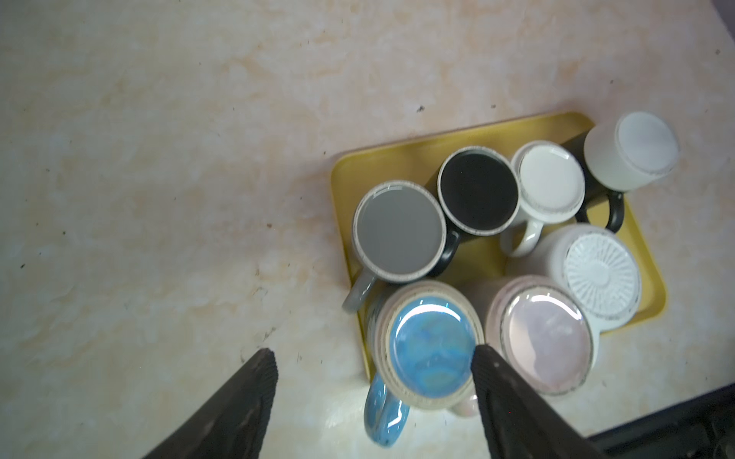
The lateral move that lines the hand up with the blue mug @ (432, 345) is 4.5 centimetres to the right.
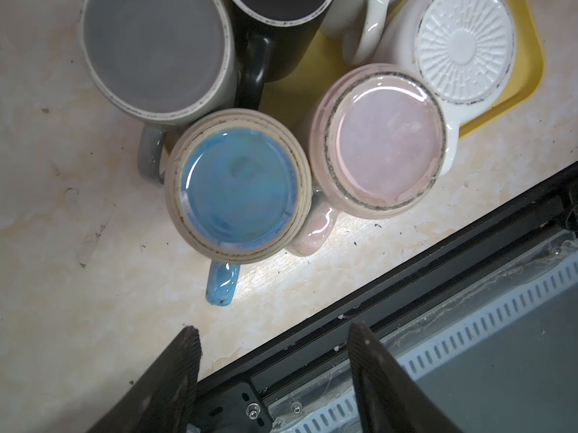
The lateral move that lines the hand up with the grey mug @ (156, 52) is 5.8 centimetres to the left.
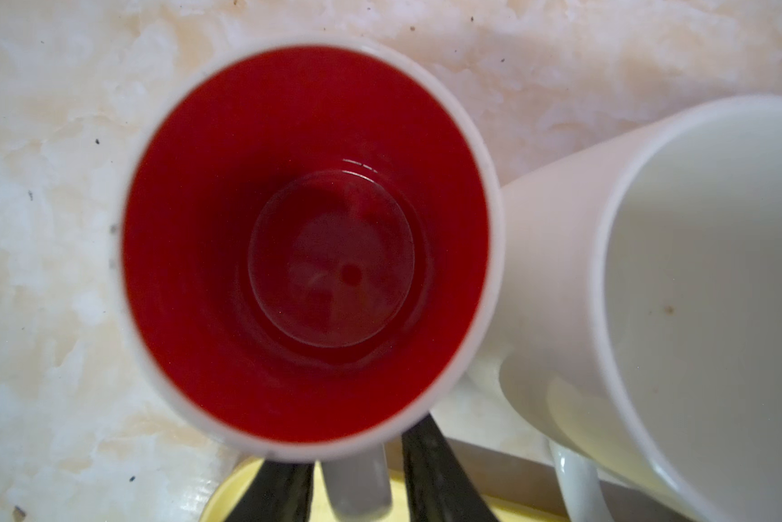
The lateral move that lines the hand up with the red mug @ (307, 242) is 1.9 centimetres to the left.
